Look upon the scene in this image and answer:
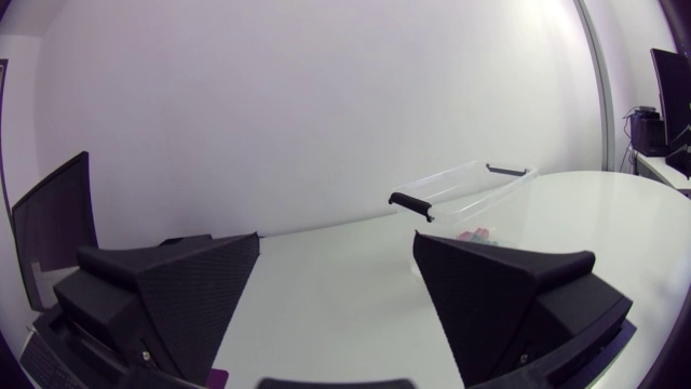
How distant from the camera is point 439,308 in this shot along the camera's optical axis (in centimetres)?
7.7

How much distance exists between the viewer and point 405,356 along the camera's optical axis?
0.267m

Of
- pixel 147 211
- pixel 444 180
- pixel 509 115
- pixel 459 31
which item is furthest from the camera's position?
pixel 147 211

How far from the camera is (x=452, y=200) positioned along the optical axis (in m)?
0.503

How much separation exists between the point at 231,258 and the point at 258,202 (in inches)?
30.23

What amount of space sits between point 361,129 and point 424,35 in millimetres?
399

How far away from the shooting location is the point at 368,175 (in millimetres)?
788

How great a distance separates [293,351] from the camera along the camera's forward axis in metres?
0.314

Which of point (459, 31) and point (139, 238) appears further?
point (139, 238)

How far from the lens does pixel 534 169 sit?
36.7 cm

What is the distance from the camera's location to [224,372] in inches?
10.47

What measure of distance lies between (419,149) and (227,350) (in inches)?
29.85

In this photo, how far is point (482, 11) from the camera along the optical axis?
2.129ft

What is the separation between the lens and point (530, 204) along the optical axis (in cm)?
56.9

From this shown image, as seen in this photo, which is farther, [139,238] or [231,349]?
[139,238]

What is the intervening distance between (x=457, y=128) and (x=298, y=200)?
594 millimetres

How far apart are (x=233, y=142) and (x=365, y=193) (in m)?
0.473

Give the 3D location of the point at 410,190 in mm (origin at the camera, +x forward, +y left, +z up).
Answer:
(472, -151, -29)

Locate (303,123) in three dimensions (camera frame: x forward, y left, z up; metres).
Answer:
(0.753, 0.099, 0.165)

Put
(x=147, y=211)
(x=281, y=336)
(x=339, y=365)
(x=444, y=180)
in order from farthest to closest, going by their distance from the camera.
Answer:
(x=147, y=211) → (x=444, y=180) → (x=281, y=336) → (x=339, y=365)

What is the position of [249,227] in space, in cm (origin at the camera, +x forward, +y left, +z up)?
(83.0, 30.7, -18.4)

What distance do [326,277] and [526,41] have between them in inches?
44.80
